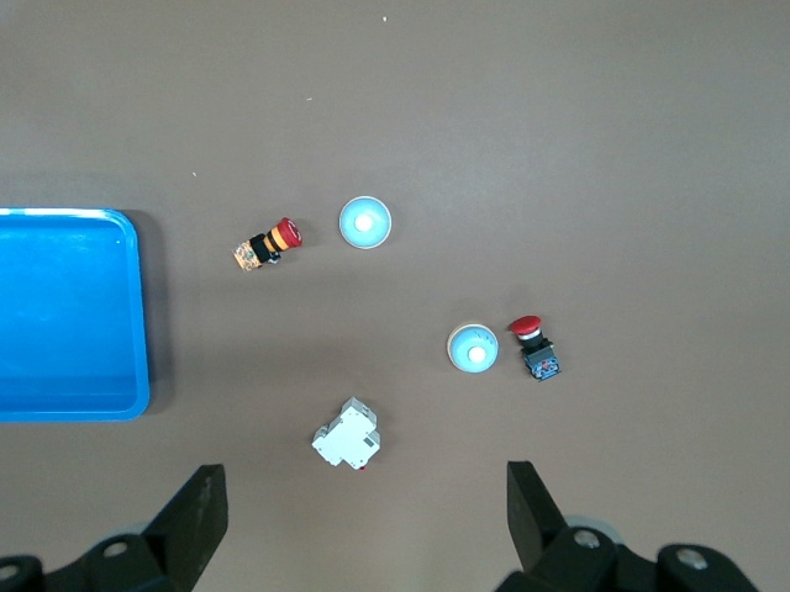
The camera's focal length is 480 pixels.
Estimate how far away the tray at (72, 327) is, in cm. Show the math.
Real size ~ 25.8 cm
Opposite edges: (74, 210), (74, 419)
Apparent size = 419 - 210 = 209 px
Distance from the camera = focal length * real size / apparent size = 480 * 25.8 / 209 = 59.3 cm
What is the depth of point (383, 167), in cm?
58.4
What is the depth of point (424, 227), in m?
0.597
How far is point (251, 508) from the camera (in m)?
0.650
